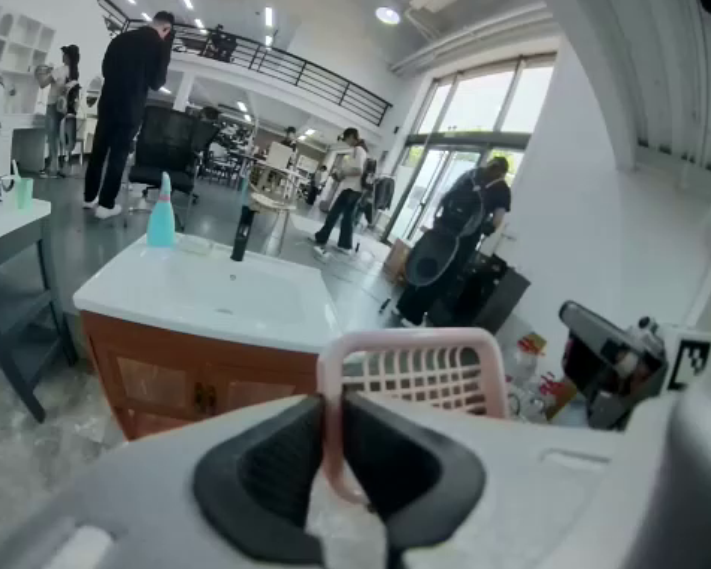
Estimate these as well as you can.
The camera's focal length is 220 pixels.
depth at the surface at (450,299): 84 inches
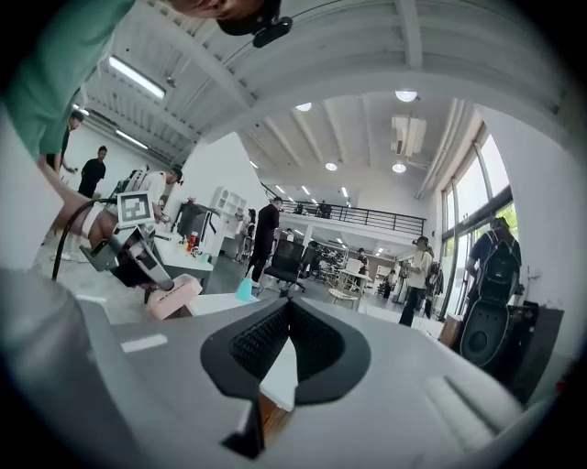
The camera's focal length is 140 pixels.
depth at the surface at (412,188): 190 inches
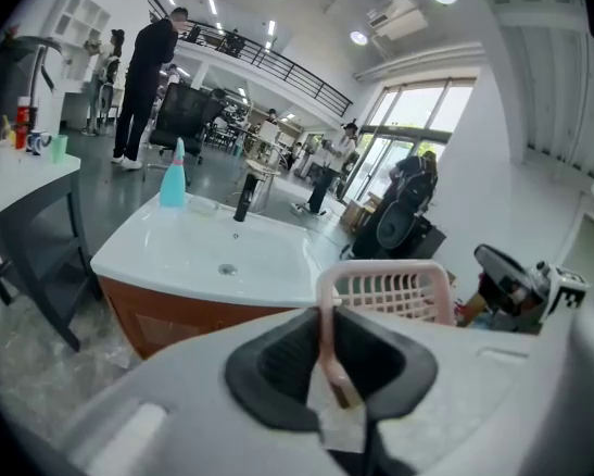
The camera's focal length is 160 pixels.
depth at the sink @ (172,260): 13 inches
